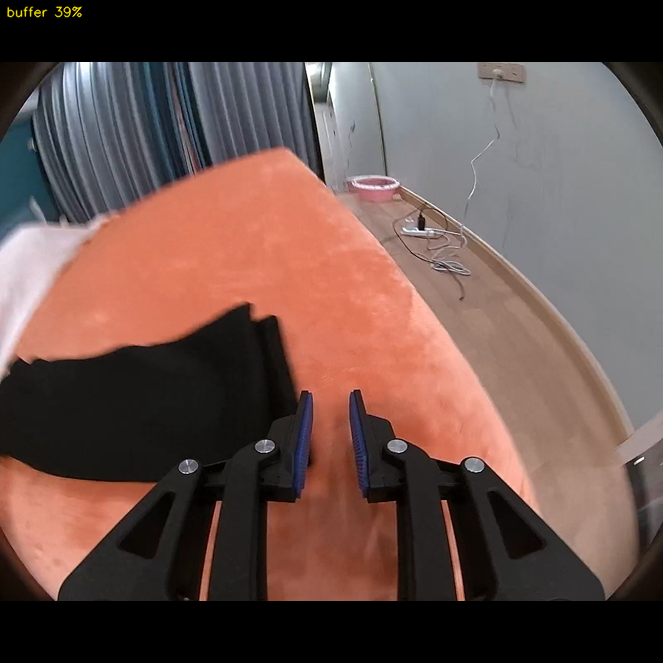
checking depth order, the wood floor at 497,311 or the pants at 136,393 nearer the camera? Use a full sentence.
Comparing the wood floor at 497,311 with the pants at 136,393, the nearer to the camera is the pants.
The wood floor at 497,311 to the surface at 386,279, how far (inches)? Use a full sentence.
The real-world distance between the wood floor at 497,311 and the surface at 386,279 is approximately 33.6 in.
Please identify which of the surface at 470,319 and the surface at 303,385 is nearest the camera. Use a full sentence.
Comparing the surface at 470,319 and the surface at 303,385, the smaller distance from the camera belongs to the surface at 303,385.
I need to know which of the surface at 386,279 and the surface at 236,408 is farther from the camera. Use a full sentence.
Measured from the camera, the farther of the surface at 386,279 and the surface at 236,408 is the surface at 386,279.
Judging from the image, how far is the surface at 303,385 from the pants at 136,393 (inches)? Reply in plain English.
Straight-line distance, the surface at 303,385 to the pants at 136,393: 5.6 in.
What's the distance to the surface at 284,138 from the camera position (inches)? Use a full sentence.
The estimated depth of the surface at 284,138 from the camera is 56.1 in.
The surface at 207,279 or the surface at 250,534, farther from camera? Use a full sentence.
Of the surface at 207,279 and the surface at 250,534, the more distant from the viewpoint is the surface at 207,279.
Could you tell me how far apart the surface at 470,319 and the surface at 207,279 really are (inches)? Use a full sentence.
The Euclidean distance from the surface at 470,319 to the surface at 207,279 measures 33.9 in.
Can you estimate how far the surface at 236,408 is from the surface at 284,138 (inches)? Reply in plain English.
Straight-line distance, the surface at 284,138 to the surface at 236,408: 76.3 in.
